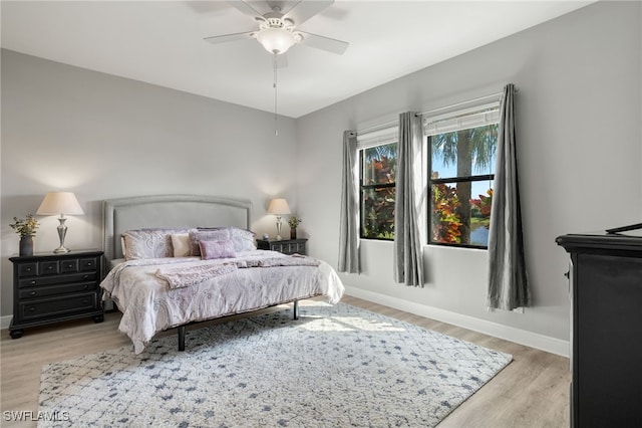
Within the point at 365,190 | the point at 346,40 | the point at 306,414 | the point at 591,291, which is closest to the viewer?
the point at 591,291

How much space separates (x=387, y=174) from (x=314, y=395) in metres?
3.06

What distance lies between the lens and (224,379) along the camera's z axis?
2369 mm

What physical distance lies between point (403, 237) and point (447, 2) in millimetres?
2396

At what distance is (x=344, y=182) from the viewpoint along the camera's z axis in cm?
476

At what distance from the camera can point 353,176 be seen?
4.70m

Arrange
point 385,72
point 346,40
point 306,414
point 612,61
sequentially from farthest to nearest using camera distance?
point 385,72 → point 346,40 → point 612,61 → point 306,414

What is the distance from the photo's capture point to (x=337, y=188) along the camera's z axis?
5.06 metres

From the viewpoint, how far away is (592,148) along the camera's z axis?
2650 millimetres

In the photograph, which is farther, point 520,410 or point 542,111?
point 542,111

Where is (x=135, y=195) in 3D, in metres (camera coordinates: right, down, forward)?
(-2.45, -0.25, 4.30)

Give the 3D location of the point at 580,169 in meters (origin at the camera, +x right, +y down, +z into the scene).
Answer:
(2.16, -0.37, 2.71)

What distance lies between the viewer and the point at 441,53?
3.50 metres

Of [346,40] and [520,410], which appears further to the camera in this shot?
[346,40]

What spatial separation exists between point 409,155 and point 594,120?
5.52 ft

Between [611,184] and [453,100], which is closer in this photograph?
[611,184]

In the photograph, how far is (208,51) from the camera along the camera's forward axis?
136 inches

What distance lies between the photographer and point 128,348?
2926 millimetres

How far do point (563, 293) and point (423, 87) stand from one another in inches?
101

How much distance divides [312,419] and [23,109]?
14.3 ft

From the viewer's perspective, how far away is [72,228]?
385 cm

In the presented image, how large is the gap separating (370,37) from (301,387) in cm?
311

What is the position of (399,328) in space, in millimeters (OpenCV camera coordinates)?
(829, 1198, 3422)
